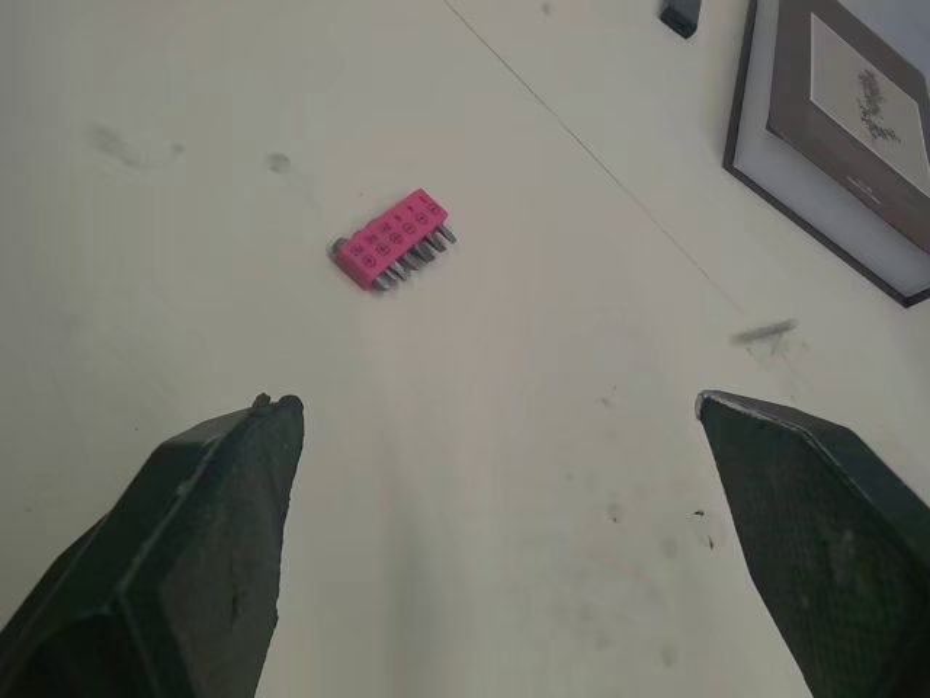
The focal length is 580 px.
Input: The pink bit holder at (x=401, y=240): how wide in cm? Roughly is fine.
Output: 2 cm
